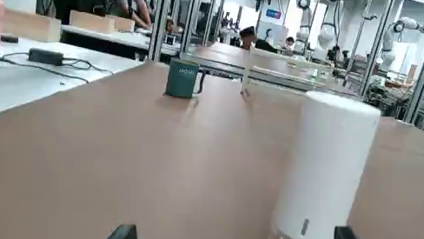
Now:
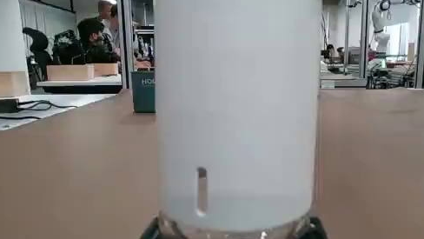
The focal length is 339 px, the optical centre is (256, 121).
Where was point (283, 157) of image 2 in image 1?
[327, 217]
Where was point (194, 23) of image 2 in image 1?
[308, 159]
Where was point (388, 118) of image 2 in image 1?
[374, 152]
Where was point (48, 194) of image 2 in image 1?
[131, 168]
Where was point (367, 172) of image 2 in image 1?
hidden
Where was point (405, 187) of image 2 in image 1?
[372, 219]
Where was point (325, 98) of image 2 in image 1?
hidden
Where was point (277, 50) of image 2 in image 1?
[338, 177]
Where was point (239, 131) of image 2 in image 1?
[314, 205]
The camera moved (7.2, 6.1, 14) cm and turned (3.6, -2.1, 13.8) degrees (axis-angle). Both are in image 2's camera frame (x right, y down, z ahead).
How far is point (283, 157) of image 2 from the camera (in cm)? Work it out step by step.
Match in image 1: (327, 217)
Lens distortion: small
With the camera's turn undone = (327, 217) rotated by (-3.6, 2.1, -13.8) degrees = (366, 219)
Parallax in x = 366 − 283 = 83 px
Pixels from centre = 366 − 256 = 110 px
Depth = (focal length × move right − pixels from centre × move ahead) / parallax = (339 × 7.2 − 110 × 14) / 83 = (2440.8 − 1540) / 83 = 900.8 / 83 = 10.9 cm
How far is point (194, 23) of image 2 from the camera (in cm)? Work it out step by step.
Match in image 1: (308, 159)
Lens distortion: small
With the camera's turn undone = (308, 159) rotated by (-3.6, 2.1, -13.8) degrees = (331, 166)
Parallax in y = 166 − 23 = 143 px
Pixels from centre = 166 − 121 = 45 px
Depth = (focal length × move down − pixels from centre × move ahead) / parallax = (339 × 6.1 − 45 × 14) / 143 = (2067.9 − 630) / 143 = 1437.9 / 143 = 10.1 cm
